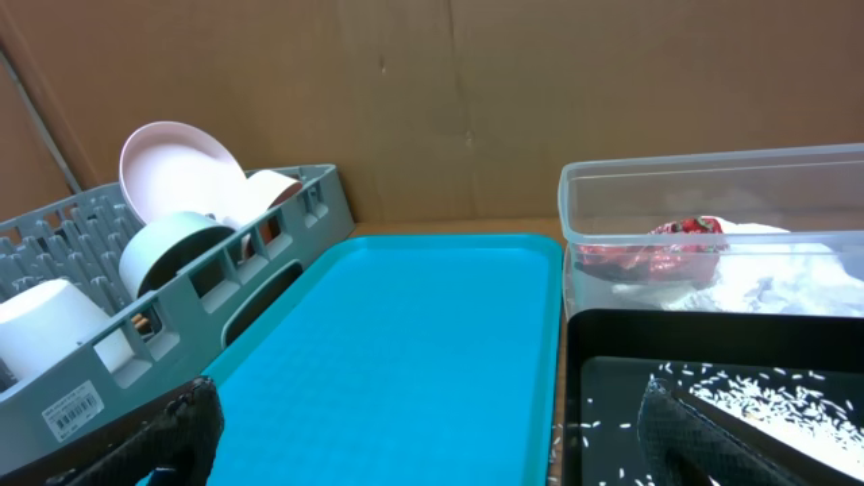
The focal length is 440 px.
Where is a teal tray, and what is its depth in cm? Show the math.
Location: (385, 377)
Opposite edges: (216, 360), (555, 360)
Size in the image = 555 − 216 = 339 px
True size ≈ 30.3 cm
Distance from the camera = focal length × true size / size in the image = 440 × 30.3 / 339 = 39.3 cm
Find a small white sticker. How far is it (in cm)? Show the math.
Location: (73, 411)
Opposite edges: (64, 397), (83, 424)
Size in the image = √((83 − 64)² + (424 − 397)²) = 33 px
True size ≈ 2.3 cm
Distance from the camera = focal length × true size / size in the image = 440 × 2.3 / 33 = 30.7 cm
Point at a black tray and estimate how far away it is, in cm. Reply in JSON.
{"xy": [623, 342], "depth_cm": 34.5}
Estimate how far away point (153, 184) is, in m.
0.549
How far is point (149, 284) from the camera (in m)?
0.391
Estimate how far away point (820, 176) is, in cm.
42.4
